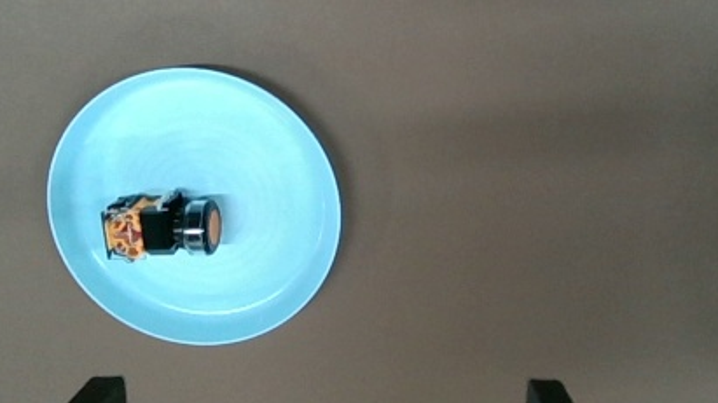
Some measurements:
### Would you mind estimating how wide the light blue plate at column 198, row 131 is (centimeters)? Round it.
roughly 18 centimeters

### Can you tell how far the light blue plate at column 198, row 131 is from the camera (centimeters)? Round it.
roughly 42 centimeters

